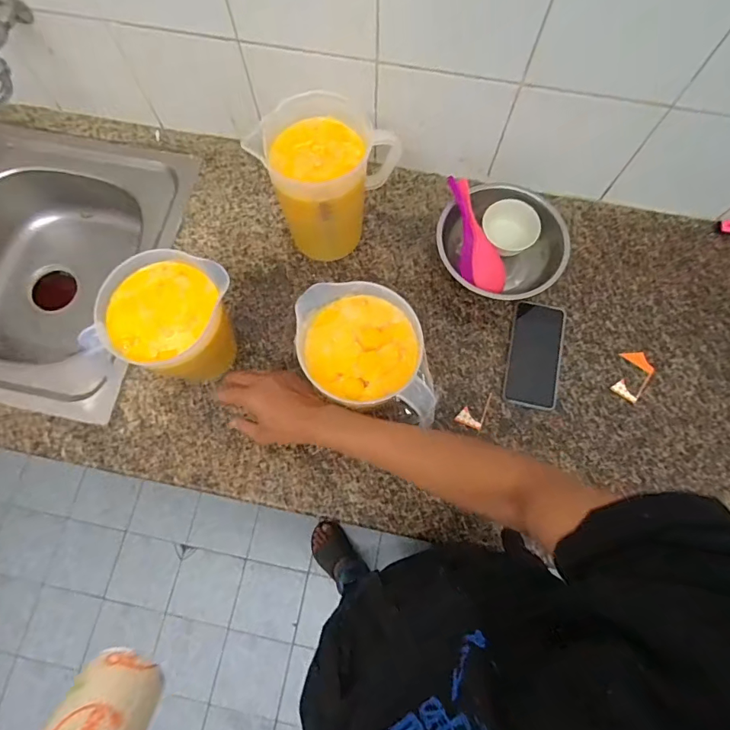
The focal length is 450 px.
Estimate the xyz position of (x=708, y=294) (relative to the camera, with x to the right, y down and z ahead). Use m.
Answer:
(0.562, -0.115, 0.744)

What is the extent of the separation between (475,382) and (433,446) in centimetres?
26.6

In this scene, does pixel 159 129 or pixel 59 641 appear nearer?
pixel 159 129

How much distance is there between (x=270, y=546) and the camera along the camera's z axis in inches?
55.84

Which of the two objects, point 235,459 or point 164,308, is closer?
point 164,308

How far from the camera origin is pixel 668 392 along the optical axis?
0.69m

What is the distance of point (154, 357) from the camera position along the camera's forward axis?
1.841 feet

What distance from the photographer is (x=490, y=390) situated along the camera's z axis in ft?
2.30

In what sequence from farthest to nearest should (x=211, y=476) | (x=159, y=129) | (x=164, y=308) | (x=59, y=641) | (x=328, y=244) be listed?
(x=59, y=641), (x=159, y=129), (x=328, y=244), (x=211, y=476), (x=164, y=308)

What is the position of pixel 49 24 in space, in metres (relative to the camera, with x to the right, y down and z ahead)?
(-0.475, -0.511, 0.684)

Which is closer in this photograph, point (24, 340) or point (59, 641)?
point (24, 340)

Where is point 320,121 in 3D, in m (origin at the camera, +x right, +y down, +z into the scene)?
(-0.062, -0.340, 0.635)

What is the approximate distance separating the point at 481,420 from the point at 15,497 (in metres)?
1.52

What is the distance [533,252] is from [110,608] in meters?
1.52

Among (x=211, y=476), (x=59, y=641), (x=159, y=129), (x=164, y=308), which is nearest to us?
(x=164, y=308)

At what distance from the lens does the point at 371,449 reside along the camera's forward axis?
50.2 cm

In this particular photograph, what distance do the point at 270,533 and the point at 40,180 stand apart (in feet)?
3.58

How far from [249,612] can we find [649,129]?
1504 millimetres

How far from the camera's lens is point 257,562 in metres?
1.41

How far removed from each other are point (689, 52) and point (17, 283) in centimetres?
116.1

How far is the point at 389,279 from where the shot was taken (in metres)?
0.76

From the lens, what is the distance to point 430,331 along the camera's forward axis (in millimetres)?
733

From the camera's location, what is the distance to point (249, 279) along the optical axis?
0.76m
